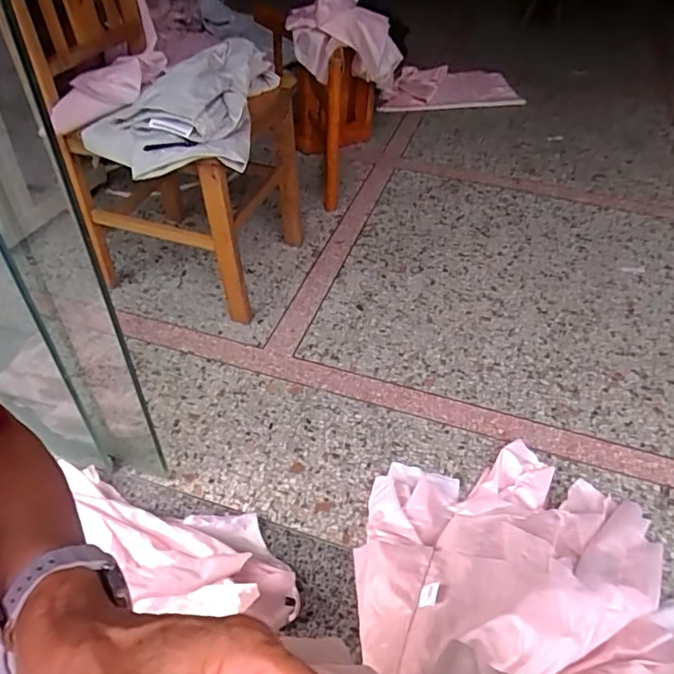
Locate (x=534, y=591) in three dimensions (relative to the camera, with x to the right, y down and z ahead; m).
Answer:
(0.252, 0.325, 0.699)

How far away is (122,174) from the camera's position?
5.004 ft

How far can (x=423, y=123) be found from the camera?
1843 millimetres

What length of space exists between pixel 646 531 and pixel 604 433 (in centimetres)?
19.7

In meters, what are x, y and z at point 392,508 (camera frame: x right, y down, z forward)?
(0.092, 0.283, 0.903)

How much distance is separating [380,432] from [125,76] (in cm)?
82.4

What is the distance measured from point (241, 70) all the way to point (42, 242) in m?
0.67

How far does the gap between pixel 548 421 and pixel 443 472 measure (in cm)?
24.6

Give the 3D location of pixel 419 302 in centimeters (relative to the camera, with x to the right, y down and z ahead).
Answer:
(19.1, -8.0, 127.2)

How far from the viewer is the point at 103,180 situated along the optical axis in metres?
1.55

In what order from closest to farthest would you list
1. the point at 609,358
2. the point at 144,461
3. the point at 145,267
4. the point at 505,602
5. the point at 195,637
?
the point at 195,637 → the point at 505,602 → the point at 144,461 → the point at 609,358 → the point at 145,267

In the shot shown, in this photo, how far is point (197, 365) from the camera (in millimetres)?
1125

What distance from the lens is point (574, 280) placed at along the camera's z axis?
1.33 m

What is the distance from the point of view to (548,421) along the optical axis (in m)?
1.06

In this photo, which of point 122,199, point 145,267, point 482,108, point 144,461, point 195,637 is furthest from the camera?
point 482,108

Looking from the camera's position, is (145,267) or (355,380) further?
(145,267)

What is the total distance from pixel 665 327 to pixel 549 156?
708 millimetres

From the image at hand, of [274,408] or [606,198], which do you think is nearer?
[274,408]

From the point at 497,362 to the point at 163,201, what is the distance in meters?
0.97

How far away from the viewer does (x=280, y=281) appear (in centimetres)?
132.1

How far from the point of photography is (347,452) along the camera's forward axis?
99.8cm

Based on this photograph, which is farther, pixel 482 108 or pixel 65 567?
pixel 482 108

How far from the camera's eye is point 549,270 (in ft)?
4.47
